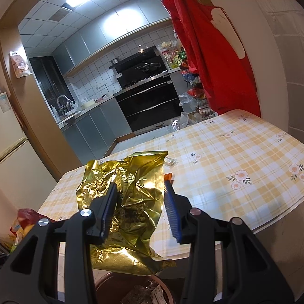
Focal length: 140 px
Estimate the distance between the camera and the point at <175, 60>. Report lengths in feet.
Roughly 5.9 feet from the viewpoint.

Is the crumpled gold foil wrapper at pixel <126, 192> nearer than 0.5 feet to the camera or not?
yes

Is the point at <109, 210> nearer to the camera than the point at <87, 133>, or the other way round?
The point at <109, 210>, by the look of it.

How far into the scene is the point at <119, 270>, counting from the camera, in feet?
It's 0.3 feet away.

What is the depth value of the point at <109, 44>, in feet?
Close to 6.0 feet.

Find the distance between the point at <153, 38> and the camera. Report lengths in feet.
Around 6.5 feet.

